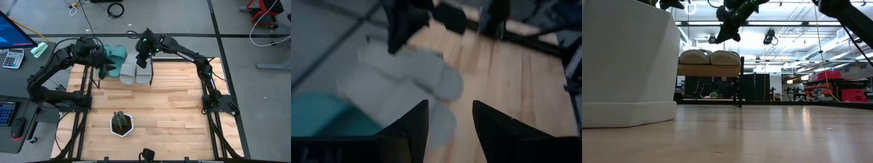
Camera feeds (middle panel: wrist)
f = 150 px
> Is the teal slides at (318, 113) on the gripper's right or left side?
left
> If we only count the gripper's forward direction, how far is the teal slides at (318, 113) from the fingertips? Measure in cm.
10.7
